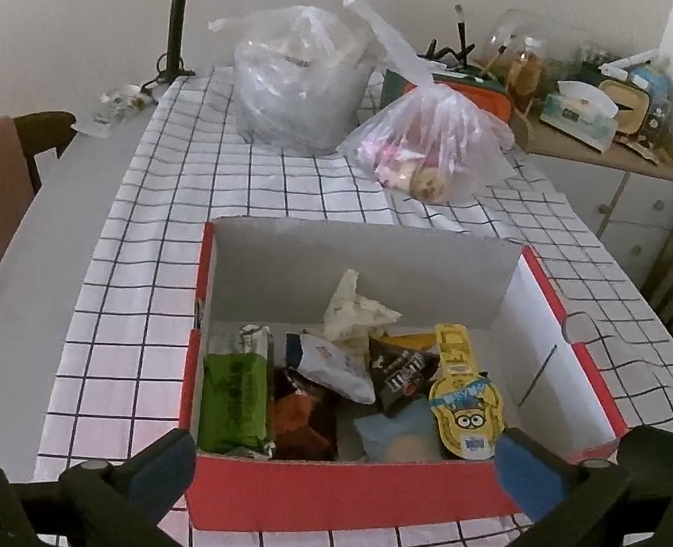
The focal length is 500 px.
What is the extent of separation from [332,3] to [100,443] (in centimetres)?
96.3

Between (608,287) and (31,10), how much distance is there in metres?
1.18

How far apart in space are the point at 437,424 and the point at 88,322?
319mm

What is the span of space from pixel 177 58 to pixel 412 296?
0.68 m

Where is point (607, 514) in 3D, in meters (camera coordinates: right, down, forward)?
(0.047, 0.040, 0.070)

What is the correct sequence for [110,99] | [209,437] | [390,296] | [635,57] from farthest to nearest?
[635,57], [110,99], [390,296], [209,437]

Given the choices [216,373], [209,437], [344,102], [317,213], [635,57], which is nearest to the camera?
[209,437]

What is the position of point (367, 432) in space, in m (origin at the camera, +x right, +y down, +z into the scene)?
(0.022, 0.115, 0.351)

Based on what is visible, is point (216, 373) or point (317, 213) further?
point (317, 213)

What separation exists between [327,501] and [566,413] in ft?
0.66

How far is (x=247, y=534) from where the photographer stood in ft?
0.98

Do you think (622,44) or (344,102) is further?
(622,44)

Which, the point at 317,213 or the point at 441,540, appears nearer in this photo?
the point at 441,540

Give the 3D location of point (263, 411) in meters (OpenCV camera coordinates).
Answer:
(-0.047, 0.087, 0.311)

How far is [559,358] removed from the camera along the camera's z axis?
0.36m

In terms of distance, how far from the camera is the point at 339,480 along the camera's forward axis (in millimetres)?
248

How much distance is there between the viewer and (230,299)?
0.43 meters

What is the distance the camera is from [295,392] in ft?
1.12

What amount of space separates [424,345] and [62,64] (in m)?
0.98

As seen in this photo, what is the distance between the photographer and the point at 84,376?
1.238 feet

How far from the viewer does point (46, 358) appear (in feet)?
1.26

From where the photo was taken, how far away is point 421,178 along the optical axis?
0.67 meters

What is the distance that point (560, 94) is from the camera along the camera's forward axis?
0.99 m
